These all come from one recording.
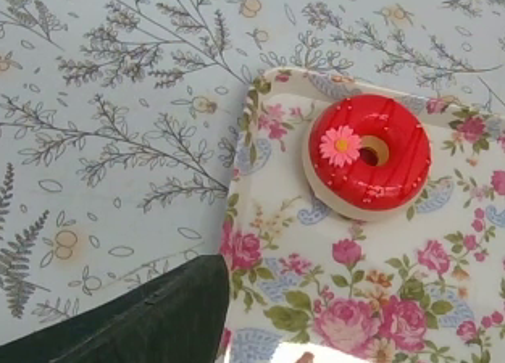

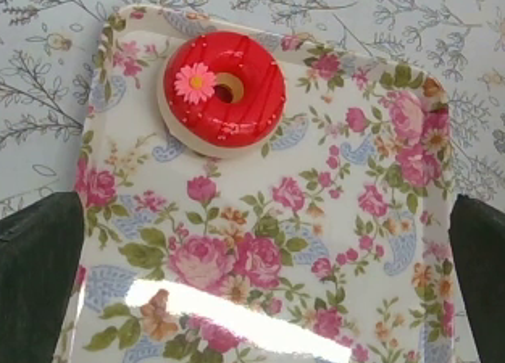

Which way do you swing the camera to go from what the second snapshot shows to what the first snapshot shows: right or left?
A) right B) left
B
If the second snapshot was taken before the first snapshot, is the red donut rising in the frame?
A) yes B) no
B
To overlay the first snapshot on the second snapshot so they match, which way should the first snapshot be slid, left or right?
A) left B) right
A
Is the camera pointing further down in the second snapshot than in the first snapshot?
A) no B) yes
B
